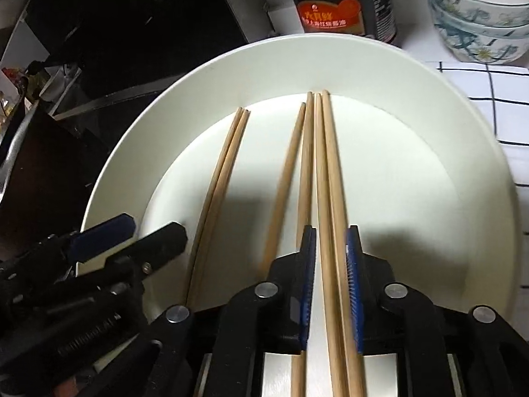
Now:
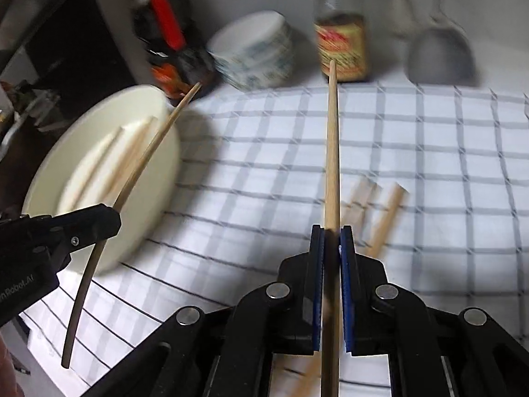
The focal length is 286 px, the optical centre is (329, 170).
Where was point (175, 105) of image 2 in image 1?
hidden
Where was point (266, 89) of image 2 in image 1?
[510, 64]
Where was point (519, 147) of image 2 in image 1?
out of view
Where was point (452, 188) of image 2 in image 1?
out of view
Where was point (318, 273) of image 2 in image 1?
on the gripper
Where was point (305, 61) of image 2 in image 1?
hidden
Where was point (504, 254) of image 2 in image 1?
out of view
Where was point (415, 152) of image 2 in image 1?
out of view
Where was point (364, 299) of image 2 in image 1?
on the gripper
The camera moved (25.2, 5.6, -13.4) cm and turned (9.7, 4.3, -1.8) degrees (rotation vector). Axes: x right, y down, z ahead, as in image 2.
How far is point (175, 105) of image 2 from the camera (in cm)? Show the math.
Same point in image 1: hidden, so can't triangulate
Estimated depth ≈ 42.6 cm
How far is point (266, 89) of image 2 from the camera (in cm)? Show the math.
Same point in image 1: (510, 64)
Lens distortion: too large to triangulate
Estimated depth ≈ 38.5 cm
